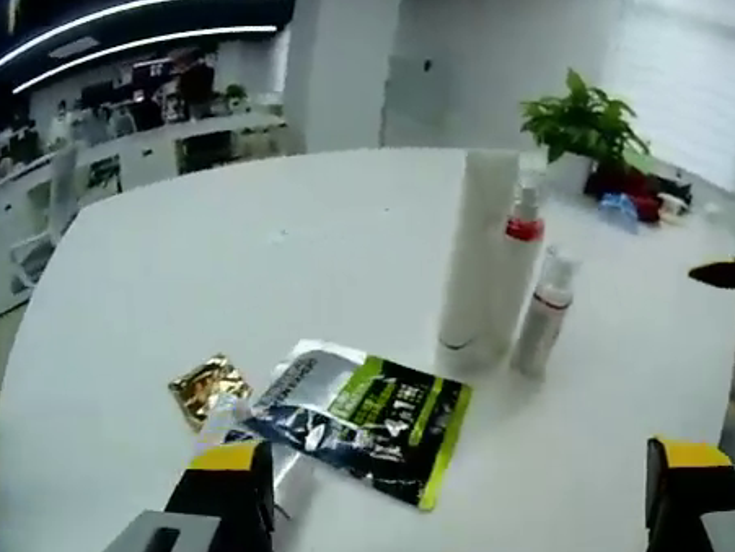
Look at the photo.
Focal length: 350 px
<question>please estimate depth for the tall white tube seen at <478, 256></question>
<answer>8.9 in.</answer>
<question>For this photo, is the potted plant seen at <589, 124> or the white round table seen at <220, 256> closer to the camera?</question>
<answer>The white round table.</answer>
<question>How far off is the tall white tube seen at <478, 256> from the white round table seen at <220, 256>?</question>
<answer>14.5 in.</answer>
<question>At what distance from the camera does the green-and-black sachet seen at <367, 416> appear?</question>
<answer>9.5 in.</answer>
